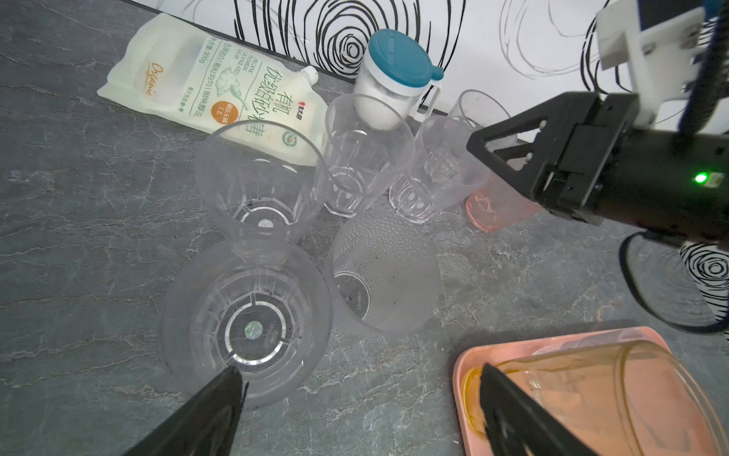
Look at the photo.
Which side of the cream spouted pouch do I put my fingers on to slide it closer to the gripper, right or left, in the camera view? Left.
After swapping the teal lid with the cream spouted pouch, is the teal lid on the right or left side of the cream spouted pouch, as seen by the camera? Left.
